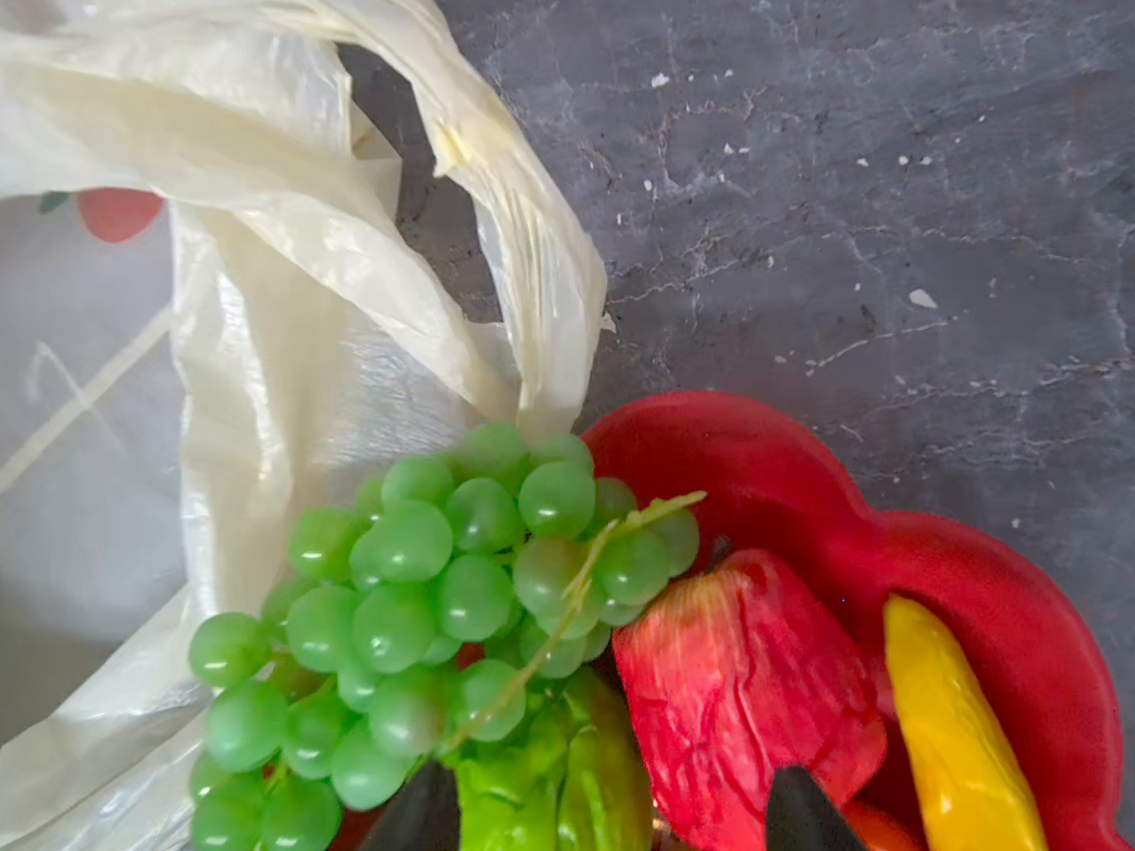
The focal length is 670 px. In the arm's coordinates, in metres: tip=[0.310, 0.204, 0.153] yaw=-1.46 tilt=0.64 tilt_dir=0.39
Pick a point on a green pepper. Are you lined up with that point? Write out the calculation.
Green pepper: at (557, 828)
Where the gripper would land, going straight down: (670, 670)
Offset right in the picture ≈ -0.029 m
Offset up in the picture ≈ -0.036 m
Picture right, in the arm's axes = (cos(yaw), sin(yaw)) = (cos(-1.46), sin(-1.46)) = (0.111, -0.994)
Picture up, in the arm's axes = (-sin(yaw), cos(yaw)) = (0.994, 0.111)
Move = offset right * picture right + offset up * picture up = -0.029 * (0.111, -0.994) + (-0.036) * (0.994, 0.111) = (-0.039, 0.025) m
Goal = tip + move = (0.310, 0.204) + (-0.039, 0.025) = (0.271, 0.229) m
Distance to move = sqrt((-0.039)^2 + 0.025^2) = 0.046 m
Lined up (within 0.02 m)? 0.046 >= 0.02, so no
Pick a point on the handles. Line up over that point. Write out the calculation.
Handles: at (485, 155)
Where the gripper would land, going straight down: (670, 670)
Offset right in the picture ≈ -0.037 m
Offset up in the picture ≈ 0.116 m
Picture right, in the arm's axes = (cos(yaw), sin(yaw)) = (cos(-1.46), sin(-1.46)) = (0.111, -0.994)
Picture up, in the arm's axes = (-sin(yaw), cos(yaw)) = (0.994, 0.111)
Move = offset right * picture right + offset up * picture up = -0.037 * (0.111, -0.994) + 0.116 * (0.994, 0.111) = (0.111, 0.050) m
Goal = tip + move = (0.310, 0.204) + (0.111, 0.050) = (0.421, 0.254) m
Distance to move = sqrt(0.111^2 + 0.050^2) = 0.122 m
Lined up before moving (within 0.02 m)? 0.122 >= 0.02, so no
